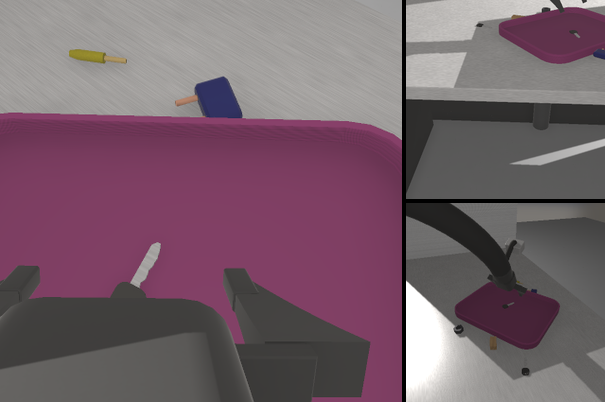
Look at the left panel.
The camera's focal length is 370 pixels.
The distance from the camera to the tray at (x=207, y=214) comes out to 0.24m.
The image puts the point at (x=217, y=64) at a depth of 0.29m.
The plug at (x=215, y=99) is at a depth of 0.26m.
